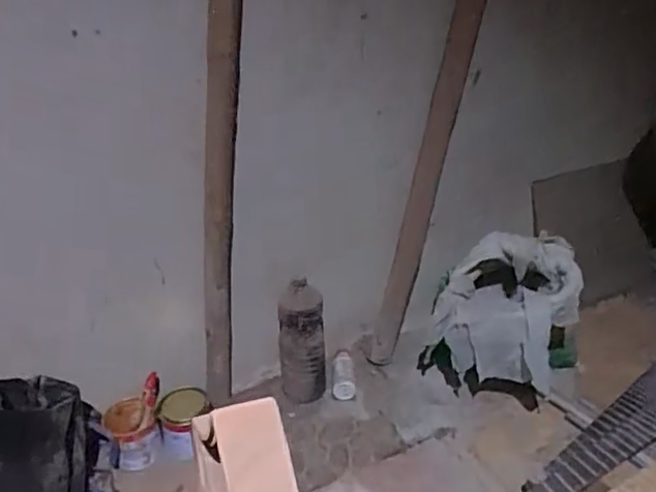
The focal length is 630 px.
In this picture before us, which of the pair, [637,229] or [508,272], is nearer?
[508,272]

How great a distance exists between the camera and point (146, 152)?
112.1 centimetres

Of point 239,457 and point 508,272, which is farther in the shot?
point 508,272

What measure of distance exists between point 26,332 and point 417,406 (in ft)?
2.71

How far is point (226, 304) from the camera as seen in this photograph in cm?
138.5

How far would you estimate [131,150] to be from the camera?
1.13 m

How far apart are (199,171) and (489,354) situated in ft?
2.28

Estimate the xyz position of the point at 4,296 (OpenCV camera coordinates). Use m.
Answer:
(-0.586, 0.091, 1.144)

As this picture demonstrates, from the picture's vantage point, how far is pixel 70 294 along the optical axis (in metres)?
1.18

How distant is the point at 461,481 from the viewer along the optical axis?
1.25 m

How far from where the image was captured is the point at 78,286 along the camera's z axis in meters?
1.17

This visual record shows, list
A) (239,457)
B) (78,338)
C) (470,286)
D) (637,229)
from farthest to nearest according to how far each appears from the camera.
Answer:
(637,229), (470,286), (78,338), (239,457)

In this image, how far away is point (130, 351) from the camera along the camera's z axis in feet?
4.23

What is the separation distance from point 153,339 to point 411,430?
0.58m

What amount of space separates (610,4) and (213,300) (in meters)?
1.09

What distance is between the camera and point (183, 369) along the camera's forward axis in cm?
135.0

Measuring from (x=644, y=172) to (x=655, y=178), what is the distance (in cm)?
3.2

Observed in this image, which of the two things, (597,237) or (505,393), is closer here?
(505,393)

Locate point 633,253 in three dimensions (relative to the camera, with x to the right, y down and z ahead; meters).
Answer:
(0.842, 0.021, 1.738)

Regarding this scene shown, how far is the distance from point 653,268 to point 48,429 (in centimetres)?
152.2

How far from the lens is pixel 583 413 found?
1.31 meters

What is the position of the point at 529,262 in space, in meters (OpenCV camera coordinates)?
(0.438, 0.035, 1.372)

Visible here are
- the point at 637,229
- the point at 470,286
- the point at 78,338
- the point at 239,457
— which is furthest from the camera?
the point at 637,229
